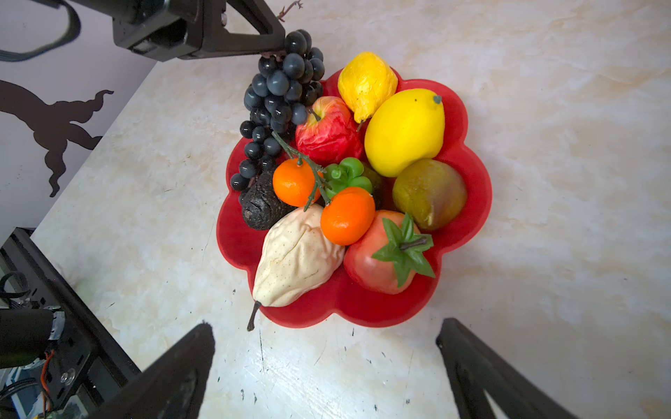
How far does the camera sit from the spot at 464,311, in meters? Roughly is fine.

about 0.19 m

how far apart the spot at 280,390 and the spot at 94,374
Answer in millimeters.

about 252 mm

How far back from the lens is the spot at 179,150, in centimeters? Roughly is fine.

about 40 cm

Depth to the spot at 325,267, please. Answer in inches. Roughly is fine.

about 8 in

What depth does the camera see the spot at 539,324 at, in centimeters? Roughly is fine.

about 18 cm

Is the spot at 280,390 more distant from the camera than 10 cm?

yes

